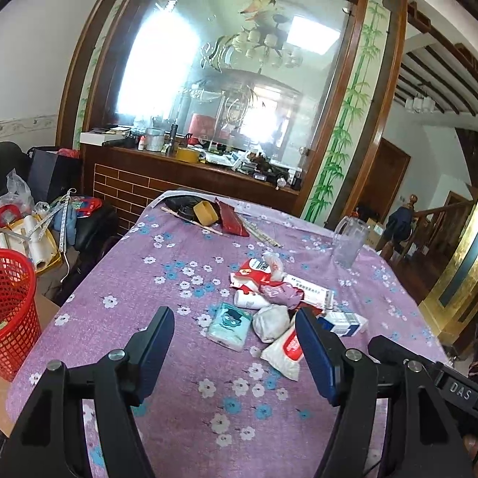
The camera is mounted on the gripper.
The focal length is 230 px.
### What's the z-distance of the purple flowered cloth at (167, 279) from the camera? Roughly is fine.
about 39 centimeters

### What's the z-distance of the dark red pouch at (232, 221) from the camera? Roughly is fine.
about 64 centimeters

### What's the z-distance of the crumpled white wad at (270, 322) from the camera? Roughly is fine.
about 32 centimeters

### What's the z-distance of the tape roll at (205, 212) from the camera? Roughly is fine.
about 59 centimeters

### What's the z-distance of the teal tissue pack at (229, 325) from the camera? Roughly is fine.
about 32 centimeters

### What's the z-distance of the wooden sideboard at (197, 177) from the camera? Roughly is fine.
about 96 centimeters

